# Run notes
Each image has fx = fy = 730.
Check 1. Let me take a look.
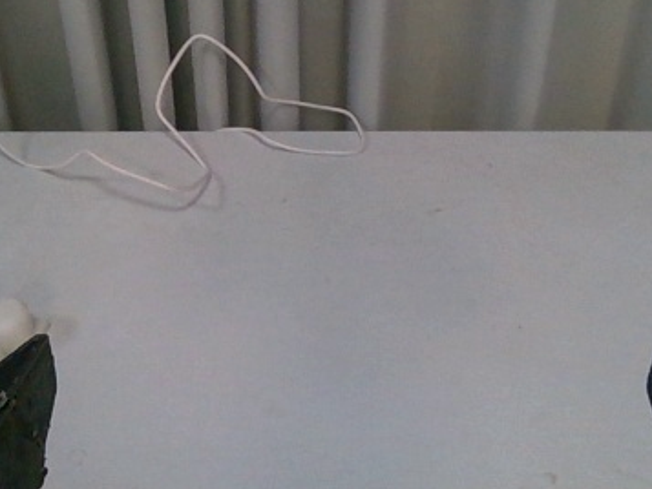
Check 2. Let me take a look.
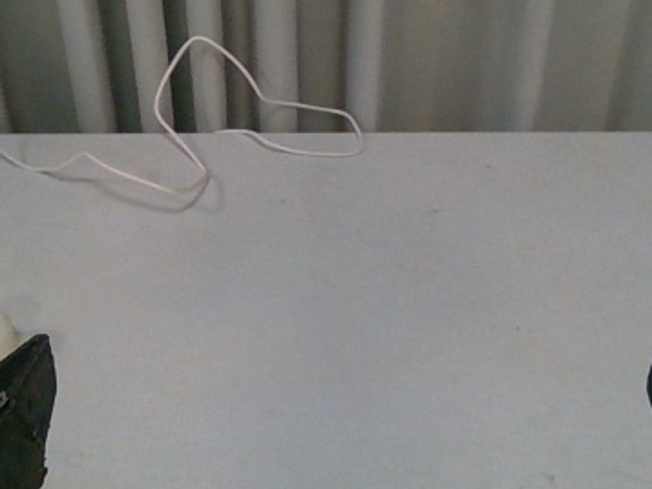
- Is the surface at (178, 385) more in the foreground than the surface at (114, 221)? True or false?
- True.
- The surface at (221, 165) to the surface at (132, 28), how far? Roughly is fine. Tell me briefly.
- Somewhere around 138 millimetres.
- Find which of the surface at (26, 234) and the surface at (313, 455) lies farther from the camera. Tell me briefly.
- the surface at (26, 234)
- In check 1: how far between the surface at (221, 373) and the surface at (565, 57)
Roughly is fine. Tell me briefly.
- approx 419 millimetres
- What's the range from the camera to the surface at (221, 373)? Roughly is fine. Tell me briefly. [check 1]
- It's about 375 millimetres away.
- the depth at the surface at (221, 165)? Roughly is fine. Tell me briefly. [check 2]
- 551 millimetres or so.
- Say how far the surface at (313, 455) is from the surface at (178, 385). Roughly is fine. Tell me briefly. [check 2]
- About 79 millimetres.
